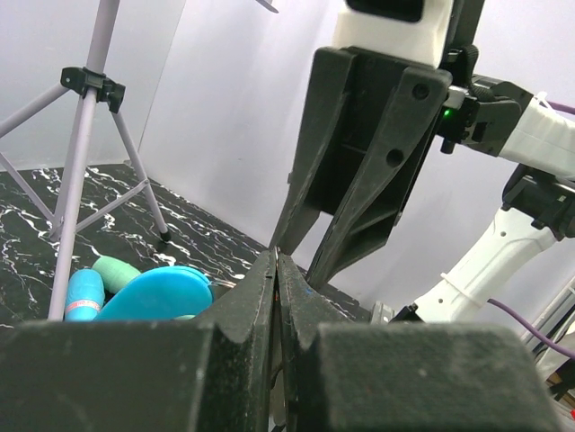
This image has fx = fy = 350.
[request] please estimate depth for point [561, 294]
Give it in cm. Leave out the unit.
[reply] 68.0
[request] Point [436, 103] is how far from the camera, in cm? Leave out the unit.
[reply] 16.0
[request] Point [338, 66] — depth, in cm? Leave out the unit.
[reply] 17.4
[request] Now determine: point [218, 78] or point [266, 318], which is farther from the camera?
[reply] point [218, 78]
